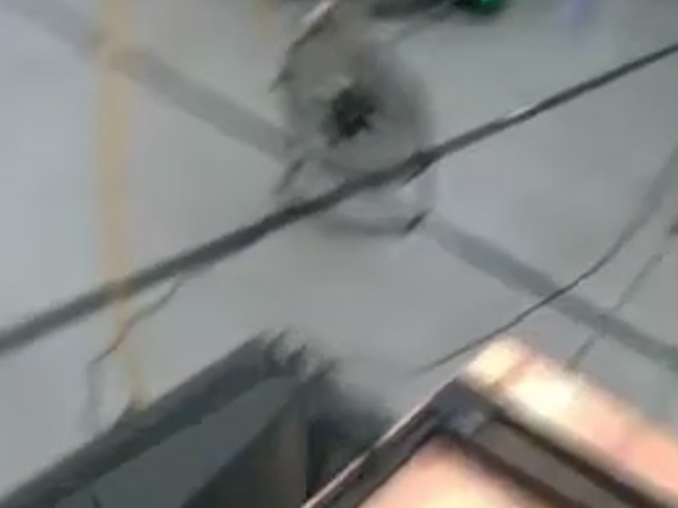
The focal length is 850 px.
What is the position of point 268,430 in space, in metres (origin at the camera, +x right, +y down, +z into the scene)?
(-0.007, 0.019, 0.093)

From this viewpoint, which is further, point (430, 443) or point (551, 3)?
point (551, 3)

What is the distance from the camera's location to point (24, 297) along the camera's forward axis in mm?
2186

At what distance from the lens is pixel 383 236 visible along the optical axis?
2.770 m

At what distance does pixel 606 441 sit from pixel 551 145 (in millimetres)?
3150

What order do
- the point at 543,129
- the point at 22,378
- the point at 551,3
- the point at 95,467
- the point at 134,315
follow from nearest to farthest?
the point at 95,467, the point at 22,378, the point at 134,315, the point at 543,129, the point at 551,3

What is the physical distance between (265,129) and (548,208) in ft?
3.669

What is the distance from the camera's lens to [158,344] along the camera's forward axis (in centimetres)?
212.1

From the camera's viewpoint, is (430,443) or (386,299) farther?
(386,299)

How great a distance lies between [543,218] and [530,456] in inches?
97.59

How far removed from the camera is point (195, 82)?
3.482 m

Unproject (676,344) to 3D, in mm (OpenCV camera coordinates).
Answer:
(1070, 287, 2564)

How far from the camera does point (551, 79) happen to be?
14.964 ft

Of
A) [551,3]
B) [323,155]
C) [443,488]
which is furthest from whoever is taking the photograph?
[551,3]

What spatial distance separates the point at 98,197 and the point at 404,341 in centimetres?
102.0

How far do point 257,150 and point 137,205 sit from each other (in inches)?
23.92

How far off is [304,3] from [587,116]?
1.644m

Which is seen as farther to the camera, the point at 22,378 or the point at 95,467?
the point at 22,378

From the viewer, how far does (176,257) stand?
245.3 cm

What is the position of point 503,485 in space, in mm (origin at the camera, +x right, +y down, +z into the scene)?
(140, 196, 704)

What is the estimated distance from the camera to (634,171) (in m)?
3.709

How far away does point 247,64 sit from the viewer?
377.2 cm

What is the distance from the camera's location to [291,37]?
418.9 cm
